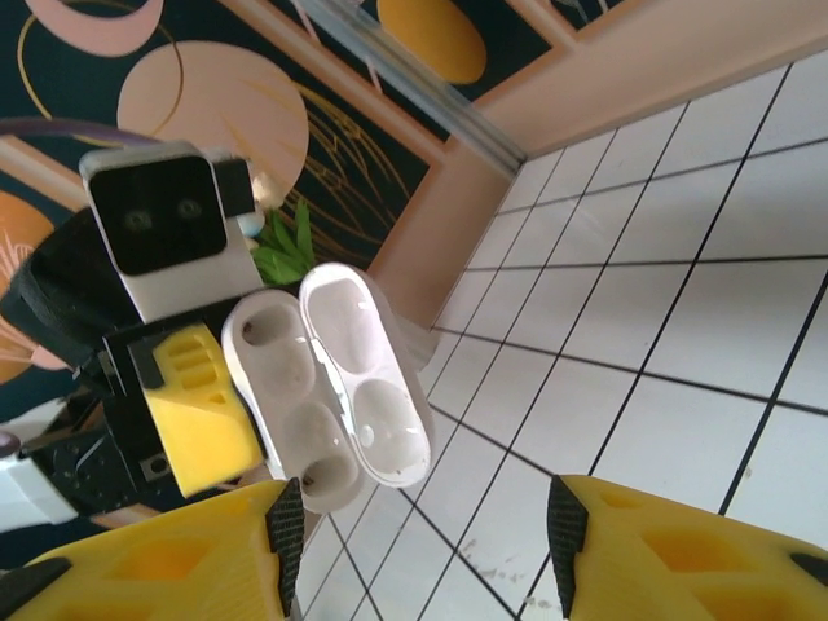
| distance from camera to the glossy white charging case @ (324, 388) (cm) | 14.4 |
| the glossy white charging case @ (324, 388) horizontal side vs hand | left |
